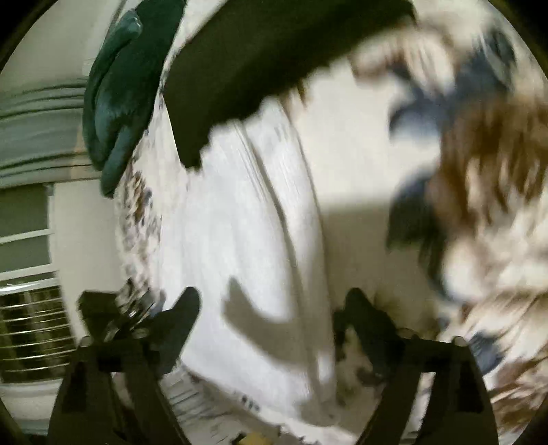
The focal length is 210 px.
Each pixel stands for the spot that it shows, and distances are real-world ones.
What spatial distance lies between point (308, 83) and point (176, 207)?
29.7 centimetres

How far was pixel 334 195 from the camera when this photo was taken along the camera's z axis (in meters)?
0.16

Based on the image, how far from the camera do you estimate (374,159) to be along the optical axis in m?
0.13

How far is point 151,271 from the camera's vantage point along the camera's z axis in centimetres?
50.9

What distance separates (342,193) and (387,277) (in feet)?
0.23

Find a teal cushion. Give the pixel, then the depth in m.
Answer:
(116,99), 0.392 m

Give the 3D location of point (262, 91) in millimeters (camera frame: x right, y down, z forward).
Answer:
(-10, -135, 166)

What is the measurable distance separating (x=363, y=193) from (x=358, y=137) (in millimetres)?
44

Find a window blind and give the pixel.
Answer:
[30, 335]

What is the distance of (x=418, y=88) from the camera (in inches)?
3.74

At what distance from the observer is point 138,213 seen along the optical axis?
1.780 ft

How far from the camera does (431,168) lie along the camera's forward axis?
0.10 metres

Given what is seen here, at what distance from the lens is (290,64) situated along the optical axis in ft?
0.45

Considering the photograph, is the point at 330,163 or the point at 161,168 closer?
the point at 330,163

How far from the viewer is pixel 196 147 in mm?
237

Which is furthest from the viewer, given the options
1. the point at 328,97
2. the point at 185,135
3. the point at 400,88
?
the point at 185,135

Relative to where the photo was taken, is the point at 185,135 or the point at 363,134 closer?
the point at 363,134

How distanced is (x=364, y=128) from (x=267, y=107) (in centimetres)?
9.6

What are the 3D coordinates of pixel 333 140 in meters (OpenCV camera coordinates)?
(0.049, -0.075, 0.154)
